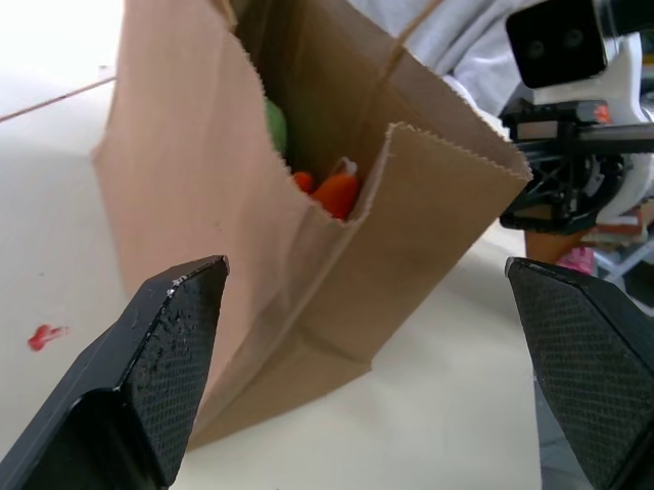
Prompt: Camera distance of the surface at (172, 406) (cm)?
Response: 6.7

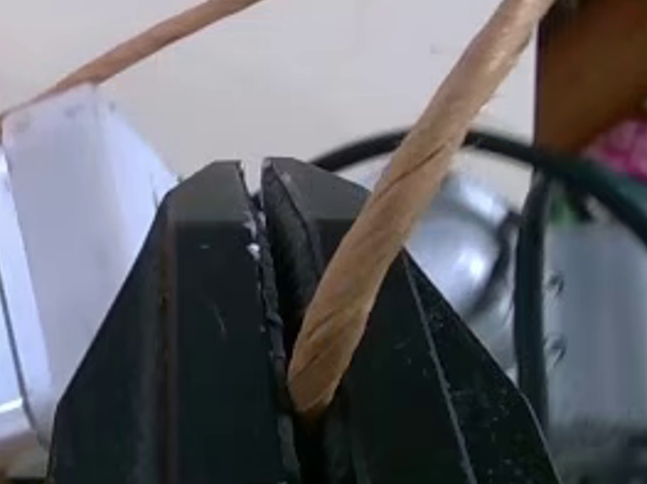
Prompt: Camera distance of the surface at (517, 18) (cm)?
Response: 7.3

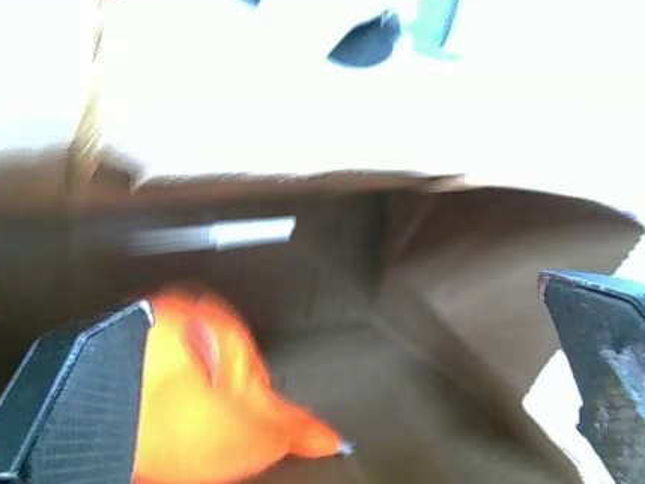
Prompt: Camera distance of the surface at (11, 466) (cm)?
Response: 5.8

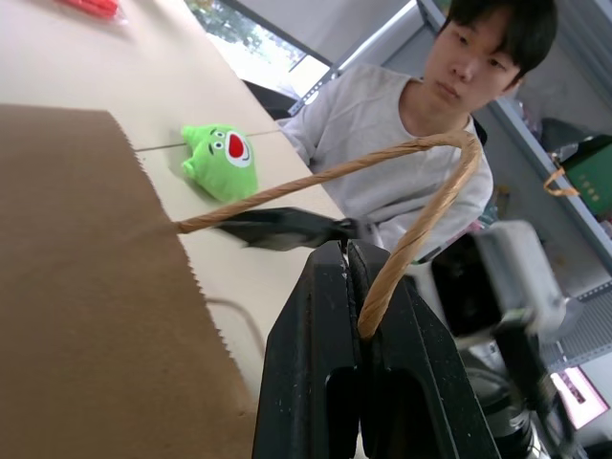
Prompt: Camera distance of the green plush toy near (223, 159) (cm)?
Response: 39.9

